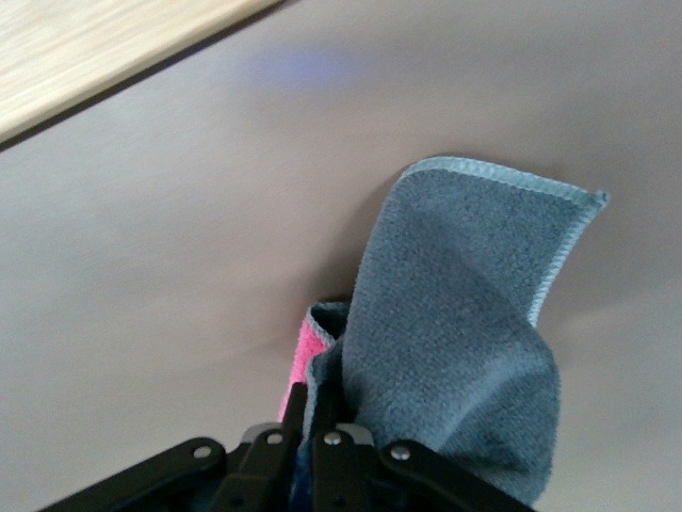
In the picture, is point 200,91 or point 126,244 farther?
point 126,244

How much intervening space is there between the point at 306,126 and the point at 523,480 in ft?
0.495

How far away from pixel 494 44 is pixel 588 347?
0.150m

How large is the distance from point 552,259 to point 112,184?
17.8 centimetres

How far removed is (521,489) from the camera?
0.145 metres

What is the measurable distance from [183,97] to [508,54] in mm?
117

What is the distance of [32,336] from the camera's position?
18.6 cm

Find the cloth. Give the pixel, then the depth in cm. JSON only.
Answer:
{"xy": [458, 331], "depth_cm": 14.7}

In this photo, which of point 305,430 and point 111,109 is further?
point 111,109

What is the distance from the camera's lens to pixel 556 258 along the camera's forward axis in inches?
6.64

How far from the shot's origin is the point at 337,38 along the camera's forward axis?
0.142m

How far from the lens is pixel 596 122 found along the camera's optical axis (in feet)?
0.517

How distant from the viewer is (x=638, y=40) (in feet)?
0.480

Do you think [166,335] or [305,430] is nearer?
[305,430]

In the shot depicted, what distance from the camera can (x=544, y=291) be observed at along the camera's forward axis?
173mm

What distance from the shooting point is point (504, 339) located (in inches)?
5.82

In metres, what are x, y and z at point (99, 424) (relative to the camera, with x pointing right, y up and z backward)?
(-0.125, -0.085, -0.209)

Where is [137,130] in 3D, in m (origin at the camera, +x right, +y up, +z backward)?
(-0.076, 0.047, -0.151)
